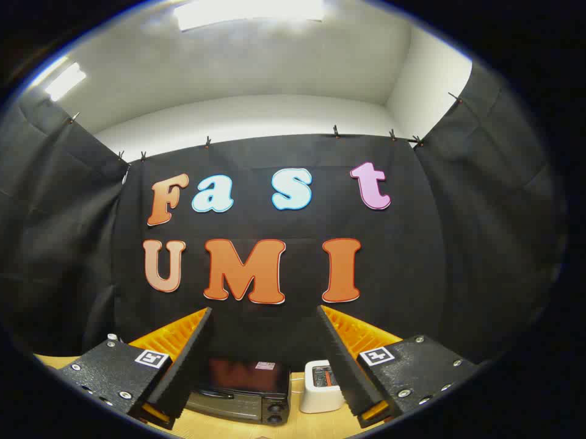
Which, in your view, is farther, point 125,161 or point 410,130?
point 410,130

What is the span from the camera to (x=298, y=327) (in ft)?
2.162

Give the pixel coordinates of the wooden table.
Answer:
[233,430]

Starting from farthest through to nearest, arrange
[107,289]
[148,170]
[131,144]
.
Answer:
[131,144] → [148,170] → [107,289]

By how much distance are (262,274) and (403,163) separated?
98.1 cm

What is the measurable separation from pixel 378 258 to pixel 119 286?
130.4 cm

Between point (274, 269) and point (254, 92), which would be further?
point (254, 92)

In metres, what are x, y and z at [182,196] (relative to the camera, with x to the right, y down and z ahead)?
(-0.564, -0.147, 0.917)

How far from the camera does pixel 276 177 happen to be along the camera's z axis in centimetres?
92.6

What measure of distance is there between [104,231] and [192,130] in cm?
171.3

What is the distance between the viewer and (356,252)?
770 mm

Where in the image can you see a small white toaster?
(321, 385)

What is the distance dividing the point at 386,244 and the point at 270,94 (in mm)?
2600

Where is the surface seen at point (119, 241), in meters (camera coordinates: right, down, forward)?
(-0.984, 0.137, 0.819)

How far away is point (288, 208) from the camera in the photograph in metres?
0.856

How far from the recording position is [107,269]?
2.362 ft

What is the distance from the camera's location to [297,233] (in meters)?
0.809

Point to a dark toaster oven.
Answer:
(240, 391)

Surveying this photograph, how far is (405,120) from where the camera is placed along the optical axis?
201.2cm

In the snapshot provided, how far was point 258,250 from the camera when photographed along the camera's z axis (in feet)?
2.563
